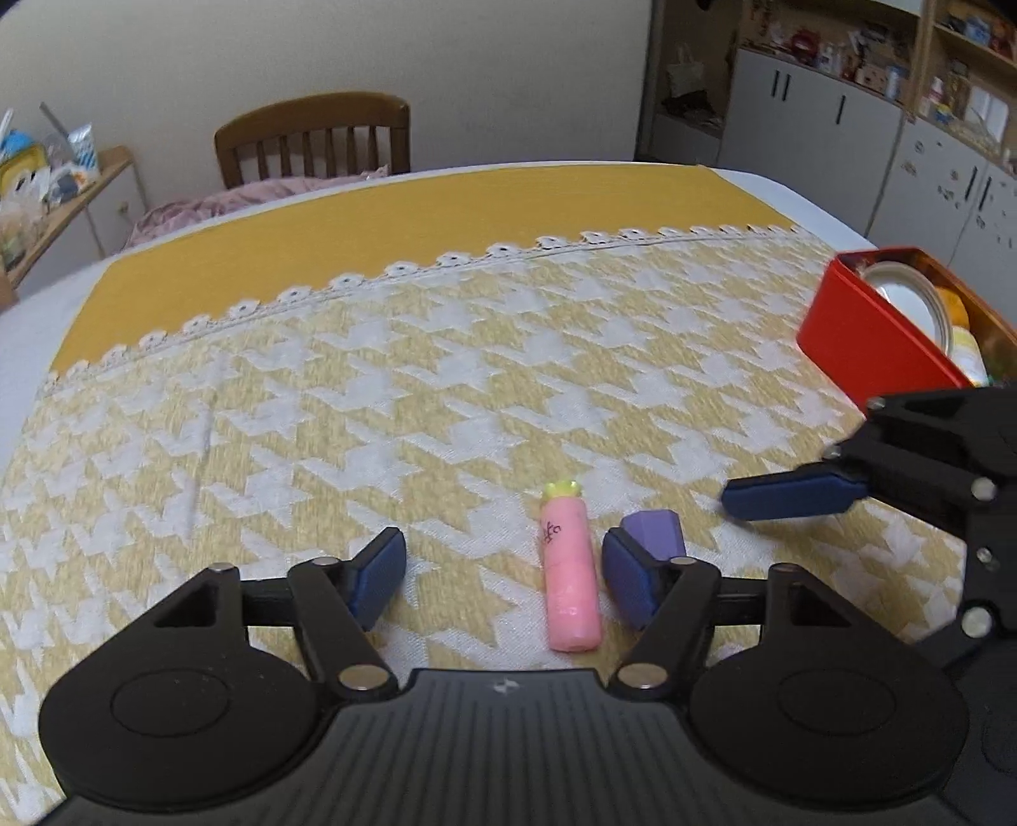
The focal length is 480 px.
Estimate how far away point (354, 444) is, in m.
0.195
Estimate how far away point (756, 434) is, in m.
0.205
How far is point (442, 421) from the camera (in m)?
0.205
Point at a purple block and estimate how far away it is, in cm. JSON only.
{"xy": [655, 528], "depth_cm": 15.1}
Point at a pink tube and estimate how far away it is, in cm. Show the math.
Location: (570, 575)
Edge pixels: (544, 568), (593, 565)
Span in pixels = sqrt((593 - 544)**2 + (568 - 565)**2) = 49 px
Actual span ~ 1.6 cm
Distance from the camera = focal length * actual span / span in pixels = 480 * 1.6 / 49 = 15.7 cm
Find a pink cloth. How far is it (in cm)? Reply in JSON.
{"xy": [171, 216], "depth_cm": 65.1}
